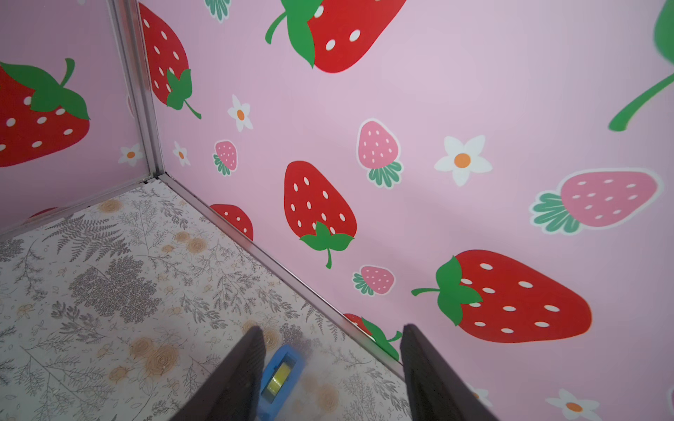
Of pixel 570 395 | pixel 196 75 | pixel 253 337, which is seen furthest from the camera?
pixel 196 75

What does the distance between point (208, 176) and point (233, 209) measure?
99 millimetres

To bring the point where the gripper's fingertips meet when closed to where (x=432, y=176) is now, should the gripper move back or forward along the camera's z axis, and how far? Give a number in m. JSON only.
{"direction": "forward", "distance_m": 0.234}

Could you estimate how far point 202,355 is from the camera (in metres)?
0.416

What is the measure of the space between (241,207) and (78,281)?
0.311m

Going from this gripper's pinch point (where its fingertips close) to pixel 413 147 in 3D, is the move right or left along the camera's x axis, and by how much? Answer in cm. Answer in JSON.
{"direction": "right", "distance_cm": 10.9}

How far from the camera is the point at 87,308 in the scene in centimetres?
40.8

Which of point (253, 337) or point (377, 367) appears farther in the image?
point (377, 367)

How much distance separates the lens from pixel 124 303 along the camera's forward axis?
1.412 ft

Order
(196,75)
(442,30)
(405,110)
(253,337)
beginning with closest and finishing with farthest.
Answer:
(253,337) < (442,30) < (405,110) < (196,75)

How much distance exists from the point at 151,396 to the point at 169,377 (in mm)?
28

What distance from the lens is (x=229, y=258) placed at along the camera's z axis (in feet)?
1.817

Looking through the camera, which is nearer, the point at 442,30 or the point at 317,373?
the point at 442,30

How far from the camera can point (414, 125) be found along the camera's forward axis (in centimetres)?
31.2

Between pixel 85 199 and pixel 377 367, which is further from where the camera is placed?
pixel 85 199

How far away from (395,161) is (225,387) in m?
0.325

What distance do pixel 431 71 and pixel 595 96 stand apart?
0.151 m

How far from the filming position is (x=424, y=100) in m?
0.294

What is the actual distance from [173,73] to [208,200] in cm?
29.0

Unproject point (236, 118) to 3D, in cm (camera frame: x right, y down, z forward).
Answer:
(-19.0, -16.3, 46.4)

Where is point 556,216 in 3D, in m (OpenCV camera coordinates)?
(0.263, 0.011, 0.277)

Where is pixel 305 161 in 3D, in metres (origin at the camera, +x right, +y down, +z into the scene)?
(-0.050, -0.076, 0.428)

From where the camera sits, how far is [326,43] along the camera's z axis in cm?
32.1

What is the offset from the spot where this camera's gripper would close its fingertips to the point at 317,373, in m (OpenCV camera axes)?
(-0.031, 0.248, 0.359)

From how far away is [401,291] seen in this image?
44.5cm

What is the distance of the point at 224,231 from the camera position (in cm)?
60.1

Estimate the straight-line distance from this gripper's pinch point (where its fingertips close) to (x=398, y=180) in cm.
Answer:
29.2
